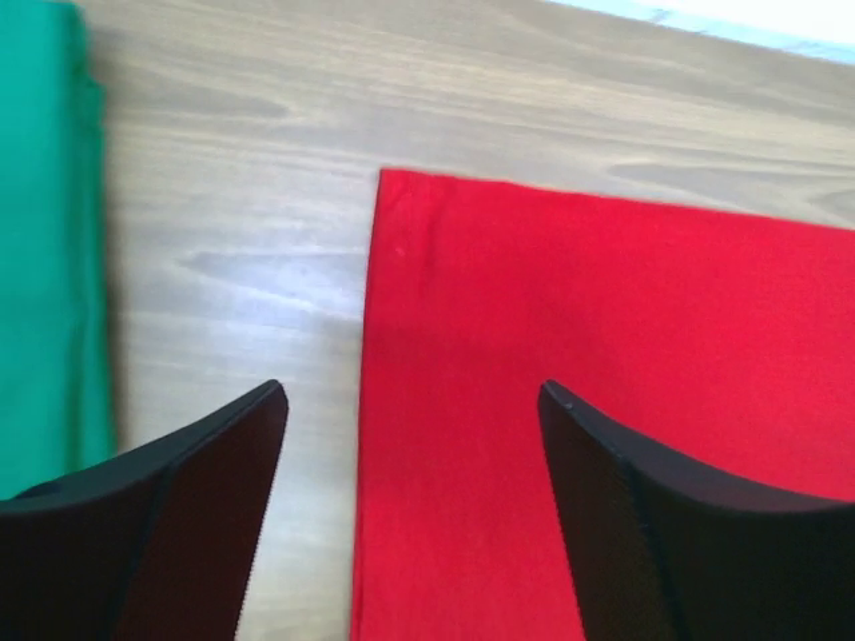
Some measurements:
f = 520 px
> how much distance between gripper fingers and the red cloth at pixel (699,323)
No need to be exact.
16 cm
